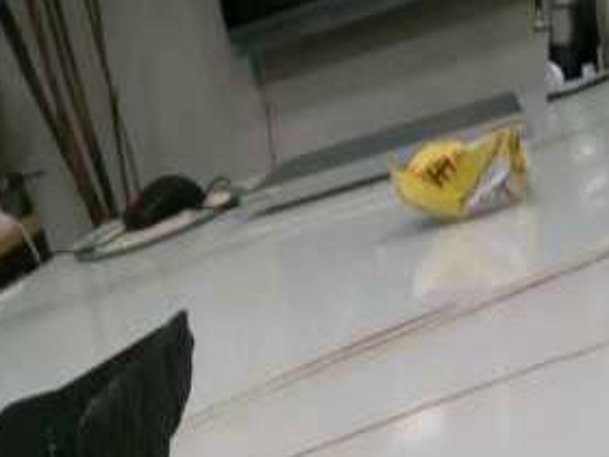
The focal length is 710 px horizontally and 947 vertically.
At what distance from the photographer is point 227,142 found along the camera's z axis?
9.193ft

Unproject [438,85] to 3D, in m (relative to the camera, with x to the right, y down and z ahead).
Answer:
(0.497, -0.389, 2.583)

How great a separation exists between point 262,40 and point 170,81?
0.443 meters

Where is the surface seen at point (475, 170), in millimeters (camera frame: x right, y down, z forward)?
(127, -32, 514)

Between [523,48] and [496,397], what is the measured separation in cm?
235.9

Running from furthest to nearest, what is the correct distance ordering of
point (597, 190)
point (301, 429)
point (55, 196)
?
1. point (55, 196)
2. point (597, 190)
3. point (301, 429)

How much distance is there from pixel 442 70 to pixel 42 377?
221.9 cm

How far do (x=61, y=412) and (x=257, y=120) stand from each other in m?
2.687

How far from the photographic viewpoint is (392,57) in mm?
2602

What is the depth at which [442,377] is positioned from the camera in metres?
0.319

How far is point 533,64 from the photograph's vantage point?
2476 mm

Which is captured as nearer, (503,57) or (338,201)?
(338,201)

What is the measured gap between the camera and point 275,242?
650 millimetres

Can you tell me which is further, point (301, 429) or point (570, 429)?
point (301, 429)

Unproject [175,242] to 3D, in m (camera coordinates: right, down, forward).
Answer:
(-0.136, 0.013, 0.803)

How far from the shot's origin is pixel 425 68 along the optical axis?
2.582 m

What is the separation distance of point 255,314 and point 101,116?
248.8 cm

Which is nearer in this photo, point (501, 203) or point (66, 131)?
point (501, 203)

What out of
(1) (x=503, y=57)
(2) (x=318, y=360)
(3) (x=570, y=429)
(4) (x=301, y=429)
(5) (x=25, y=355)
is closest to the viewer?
(3) (x=570, y=429)

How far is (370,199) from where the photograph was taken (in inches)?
26.68

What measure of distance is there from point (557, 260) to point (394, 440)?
6.38 inches

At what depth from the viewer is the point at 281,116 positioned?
273.6cm

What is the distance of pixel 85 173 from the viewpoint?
8.576 ft
